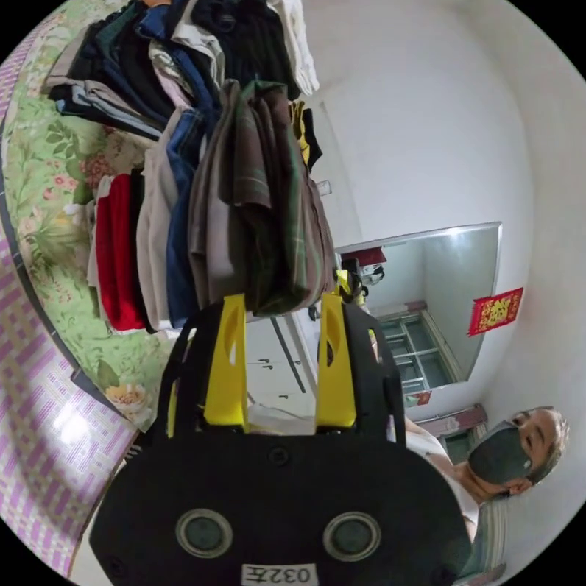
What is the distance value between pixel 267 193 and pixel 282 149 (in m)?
0.046

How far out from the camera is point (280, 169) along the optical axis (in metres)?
0.159

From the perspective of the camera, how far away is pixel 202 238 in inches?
6.57

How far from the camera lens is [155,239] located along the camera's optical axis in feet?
0.598

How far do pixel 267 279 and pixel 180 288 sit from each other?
0.082m

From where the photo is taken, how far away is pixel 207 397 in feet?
0.215

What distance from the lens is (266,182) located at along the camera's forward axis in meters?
0.158

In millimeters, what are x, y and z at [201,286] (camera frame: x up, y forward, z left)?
(6, 168, 79)

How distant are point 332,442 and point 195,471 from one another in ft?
0.128

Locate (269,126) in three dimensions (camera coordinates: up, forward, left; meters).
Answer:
(0.152, 0.153, 0.020)

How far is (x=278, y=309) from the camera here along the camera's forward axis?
17.5 cm

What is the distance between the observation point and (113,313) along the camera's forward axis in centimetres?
23.2

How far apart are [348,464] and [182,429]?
54mm

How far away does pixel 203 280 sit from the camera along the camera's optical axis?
0.169m

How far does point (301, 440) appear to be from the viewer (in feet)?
0.163

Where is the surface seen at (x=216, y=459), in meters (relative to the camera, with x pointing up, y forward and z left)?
(-0.045, 0.043, 0.021)
